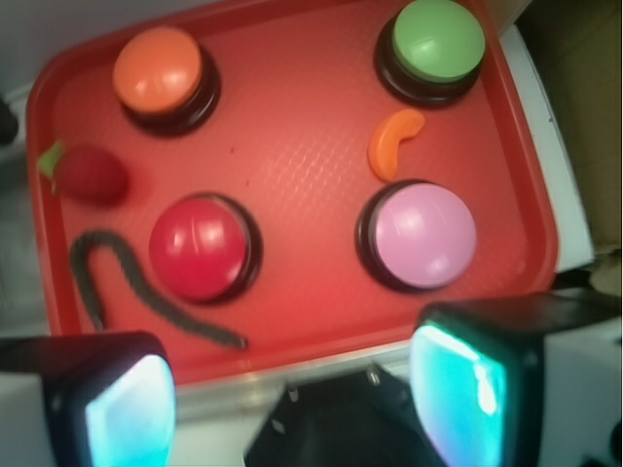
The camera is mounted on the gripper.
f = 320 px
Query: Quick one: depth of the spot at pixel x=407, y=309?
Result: It's about 24.7 cm away.
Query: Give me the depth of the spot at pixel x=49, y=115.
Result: 26.8 cm or so.
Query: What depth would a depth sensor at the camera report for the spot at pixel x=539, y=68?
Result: Its depth is about 26.3 cm.
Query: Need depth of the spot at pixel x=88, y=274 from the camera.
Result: I'd estimate 25.9 cm.
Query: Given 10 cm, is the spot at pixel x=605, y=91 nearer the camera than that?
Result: nope
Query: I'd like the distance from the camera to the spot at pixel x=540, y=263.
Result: Looks like 23.7 cm.
